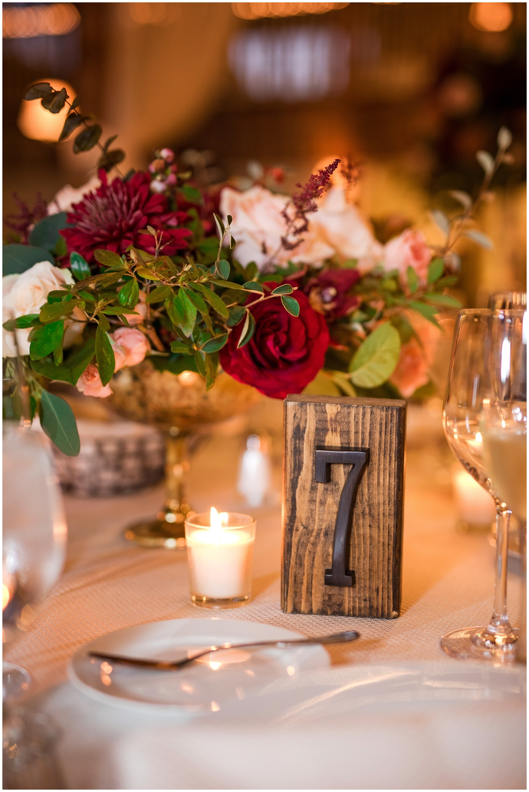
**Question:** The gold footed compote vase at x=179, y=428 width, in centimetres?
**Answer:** 15.0

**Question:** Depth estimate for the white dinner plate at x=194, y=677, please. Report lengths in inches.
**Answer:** 24.7

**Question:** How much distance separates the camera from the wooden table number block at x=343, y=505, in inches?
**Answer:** 28.3

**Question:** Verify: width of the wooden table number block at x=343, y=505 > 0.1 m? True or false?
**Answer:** False.

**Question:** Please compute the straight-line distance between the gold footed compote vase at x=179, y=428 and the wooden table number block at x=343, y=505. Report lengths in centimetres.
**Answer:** 25.3

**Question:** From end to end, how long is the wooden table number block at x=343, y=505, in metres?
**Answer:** 0.150

